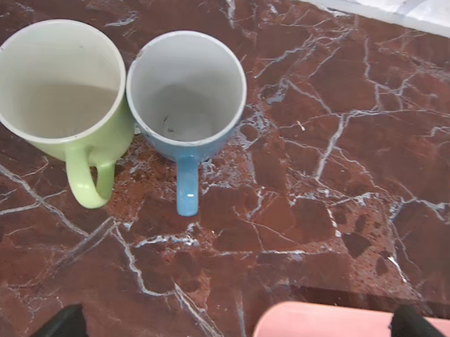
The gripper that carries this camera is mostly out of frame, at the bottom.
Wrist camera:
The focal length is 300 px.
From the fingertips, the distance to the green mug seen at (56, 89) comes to 24 centimetres.
